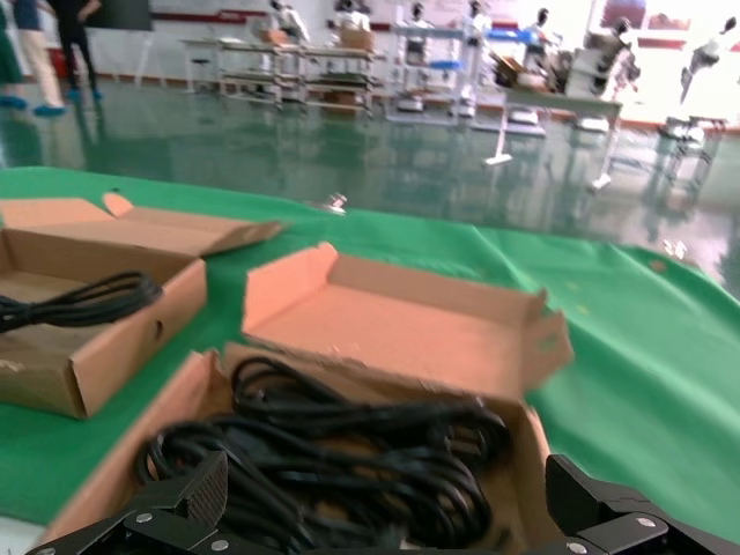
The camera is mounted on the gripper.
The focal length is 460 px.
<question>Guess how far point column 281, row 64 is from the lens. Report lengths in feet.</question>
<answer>17.4</answer>
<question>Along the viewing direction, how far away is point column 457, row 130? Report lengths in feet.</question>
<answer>14.9</answer>
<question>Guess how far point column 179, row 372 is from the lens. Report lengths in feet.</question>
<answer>1.0</answer>
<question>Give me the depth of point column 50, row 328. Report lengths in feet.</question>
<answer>1.4</answer>
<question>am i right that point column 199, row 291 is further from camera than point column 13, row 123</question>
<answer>nope</answer>
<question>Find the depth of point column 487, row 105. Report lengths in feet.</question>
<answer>16.0</answer>
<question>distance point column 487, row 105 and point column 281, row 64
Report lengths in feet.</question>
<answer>8.0</answer>
